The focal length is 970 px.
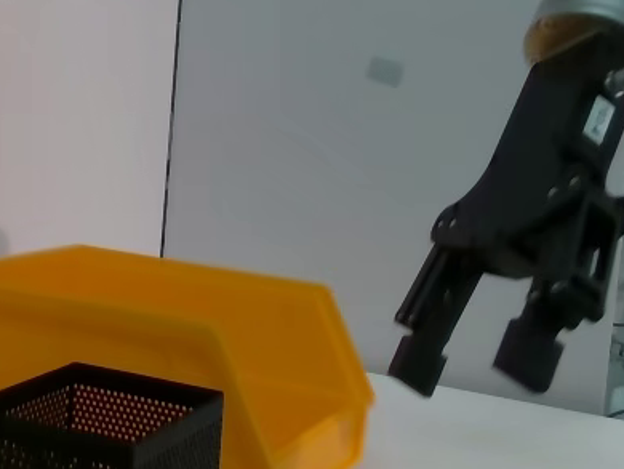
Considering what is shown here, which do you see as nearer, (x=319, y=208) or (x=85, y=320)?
(x=85, y=320)

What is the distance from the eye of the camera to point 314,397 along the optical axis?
56.1 cm

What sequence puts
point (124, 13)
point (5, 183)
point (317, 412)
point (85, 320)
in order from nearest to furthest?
point (85, 320)
point (317, 412)
point (5, 183)
point (124, 13)

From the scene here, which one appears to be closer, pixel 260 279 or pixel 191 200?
pixel 260 279

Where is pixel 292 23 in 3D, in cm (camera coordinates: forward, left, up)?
(85.0, 1.7, 18.6)

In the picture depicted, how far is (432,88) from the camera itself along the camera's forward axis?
822mm

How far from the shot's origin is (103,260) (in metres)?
0.614

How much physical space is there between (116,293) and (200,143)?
301 millimetres

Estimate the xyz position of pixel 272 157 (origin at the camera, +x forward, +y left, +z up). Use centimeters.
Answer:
(86.6, 3.5, 6.9)

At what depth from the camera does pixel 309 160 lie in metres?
0.857

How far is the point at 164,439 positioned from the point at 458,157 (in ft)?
1.754

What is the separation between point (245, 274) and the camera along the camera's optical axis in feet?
1.901

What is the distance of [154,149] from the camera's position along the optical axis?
2.853ft

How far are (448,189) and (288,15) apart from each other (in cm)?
20.7

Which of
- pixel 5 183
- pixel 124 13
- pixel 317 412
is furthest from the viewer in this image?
pixel 124 13

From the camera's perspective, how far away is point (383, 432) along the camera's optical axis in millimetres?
690

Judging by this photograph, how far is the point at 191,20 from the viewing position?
0.877 meters

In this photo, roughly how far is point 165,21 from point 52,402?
0.540 m

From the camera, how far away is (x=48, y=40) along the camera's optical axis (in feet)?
2.331

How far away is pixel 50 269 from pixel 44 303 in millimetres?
124

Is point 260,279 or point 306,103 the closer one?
point 260,279

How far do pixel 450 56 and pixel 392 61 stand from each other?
0.158 feet

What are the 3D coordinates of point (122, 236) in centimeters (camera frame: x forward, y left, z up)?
(84.0, 16.5, -0.2)
